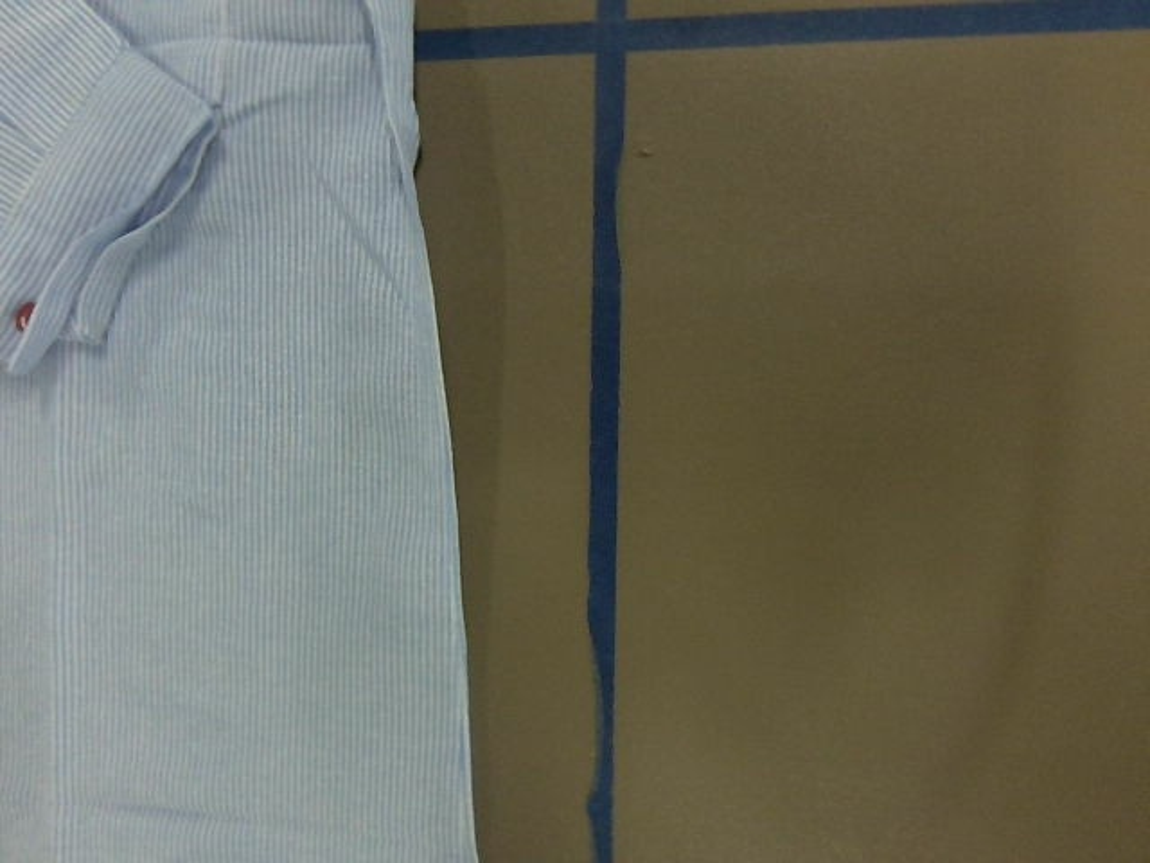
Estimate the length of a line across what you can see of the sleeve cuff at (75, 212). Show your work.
True size ≈ 4.4 cm
Edge pixels: (27, 185), (136, 247)
Size in the image = √((136 − 27)² + (247 − 185)²) = 125 px
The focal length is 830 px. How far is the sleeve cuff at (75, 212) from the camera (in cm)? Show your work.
Distance = focal length × true size ÷ size in the image = 830 × 4.4 ÷ 125 = 29.2 cm
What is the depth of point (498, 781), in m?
0.289
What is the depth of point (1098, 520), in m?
0.257
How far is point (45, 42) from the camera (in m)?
0.287
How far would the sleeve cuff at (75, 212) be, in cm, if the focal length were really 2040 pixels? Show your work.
Distance = focal length × true size ÷ size in the image = 2040 × 4.4 ÷ 125 = 71.8 cm
